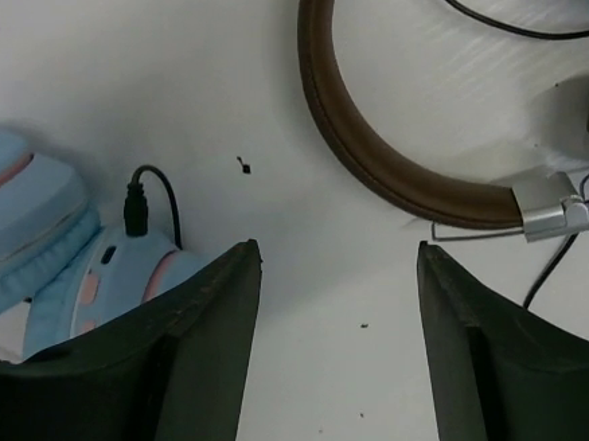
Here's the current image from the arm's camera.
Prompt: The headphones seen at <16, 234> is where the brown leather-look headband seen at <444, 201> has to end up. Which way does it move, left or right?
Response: left

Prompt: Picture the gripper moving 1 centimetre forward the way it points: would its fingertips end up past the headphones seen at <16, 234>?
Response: no

